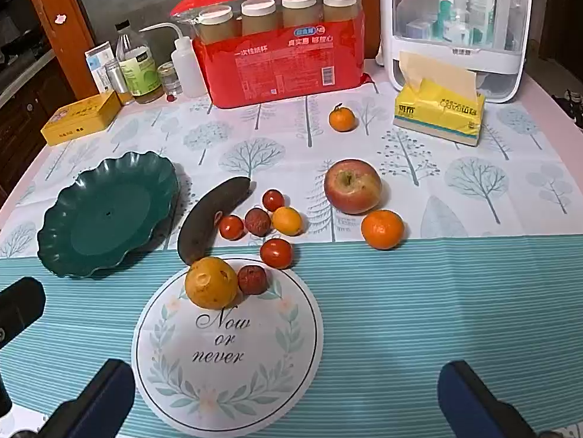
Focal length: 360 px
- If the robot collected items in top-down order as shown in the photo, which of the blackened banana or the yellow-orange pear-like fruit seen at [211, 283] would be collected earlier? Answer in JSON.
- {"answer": "the blackened banana"}
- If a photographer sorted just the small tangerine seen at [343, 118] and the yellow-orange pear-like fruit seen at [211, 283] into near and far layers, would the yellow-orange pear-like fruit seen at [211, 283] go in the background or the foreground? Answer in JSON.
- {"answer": "the foreground"}
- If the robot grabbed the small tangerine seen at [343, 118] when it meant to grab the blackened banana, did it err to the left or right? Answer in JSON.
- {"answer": "right"}
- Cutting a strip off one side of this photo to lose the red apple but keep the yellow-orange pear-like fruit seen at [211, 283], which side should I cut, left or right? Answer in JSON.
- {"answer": "right"}
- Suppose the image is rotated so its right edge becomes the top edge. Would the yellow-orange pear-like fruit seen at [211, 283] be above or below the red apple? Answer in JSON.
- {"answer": "below"}
